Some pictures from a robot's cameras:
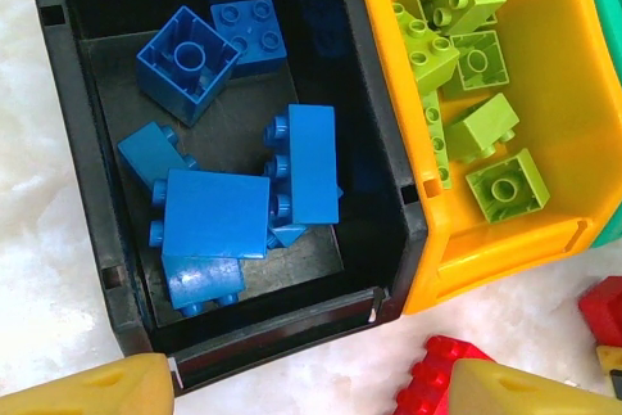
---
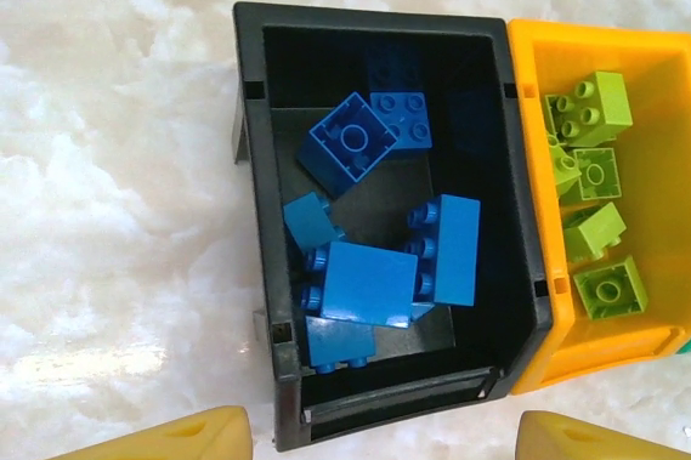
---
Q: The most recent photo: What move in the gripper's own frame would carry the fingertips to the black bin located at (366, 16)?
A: Left by 0.8 cm; up by 7.6 cm; forward by 14.9 cm
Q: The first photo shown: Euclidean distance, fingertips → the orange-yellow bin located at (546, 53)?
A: 23.6 cm
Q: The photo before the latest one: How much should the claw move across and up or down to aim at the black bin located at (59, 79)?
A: Left by 8.3 cm; up by 3.5 cm
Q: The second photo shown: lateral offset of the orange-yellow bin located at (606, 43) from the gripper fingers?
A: Right by 11.0 cm
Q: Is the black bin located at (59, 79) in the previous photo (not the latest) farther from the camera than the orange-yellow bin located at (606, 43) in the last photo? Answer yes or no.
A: No
